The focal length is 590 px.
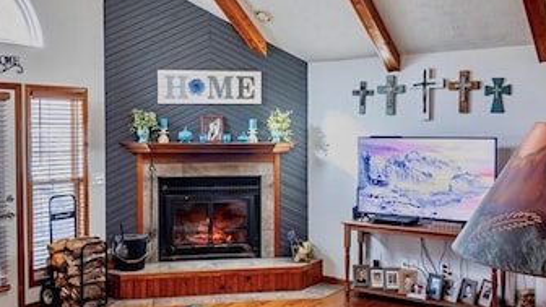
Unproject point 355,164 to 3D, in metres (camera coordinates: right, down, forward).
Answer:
(0.90, 0.12, 6.48)

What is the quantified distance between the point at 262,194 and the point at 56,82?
8.16ft

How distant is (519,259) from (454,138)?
15.1 ft

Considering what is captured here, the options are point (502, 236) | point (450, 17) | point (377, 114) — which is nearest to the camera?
point (502, 236)

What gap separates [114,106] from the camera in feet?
20.4

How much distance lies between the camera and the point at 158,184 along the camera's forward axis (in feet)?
21.2

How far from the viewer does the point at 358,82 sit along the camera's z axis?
21.0ft

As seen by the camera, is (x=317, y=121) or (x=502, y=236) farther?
(x=317, y=121)

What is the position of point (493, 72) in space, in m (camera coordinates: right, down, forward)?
(2.07, -0.77, 5.55)

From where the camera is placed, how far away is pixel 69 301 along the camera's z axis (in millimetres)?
5568

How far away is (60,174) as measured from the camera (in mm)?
5847

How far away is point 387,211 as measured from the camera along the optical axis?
19.5 ft

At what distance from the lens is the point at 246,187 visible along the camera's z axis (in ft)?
21.9

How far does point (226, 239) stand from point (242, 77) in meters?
1.84

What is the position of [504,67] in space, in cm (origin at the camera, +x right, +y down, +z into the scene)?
(215, -80, 549)

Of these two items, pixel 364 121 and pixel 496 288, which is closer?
pixel 496 288

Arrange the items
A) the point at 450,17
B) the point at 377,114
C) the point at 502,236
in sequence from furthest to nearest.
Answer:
the point at 377,114 → the point at 450,17 → the point at 502,236

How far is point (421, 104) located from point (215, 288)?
2820 mm

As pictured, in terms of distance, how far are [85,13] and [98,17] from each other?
15cm

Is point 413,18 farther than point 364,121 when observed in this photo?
No

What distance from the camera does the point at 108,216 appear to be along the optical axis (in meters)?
6.24

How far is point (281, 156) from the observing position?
6.73 meters

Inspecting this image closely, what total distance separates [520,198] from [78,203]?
17.8ft
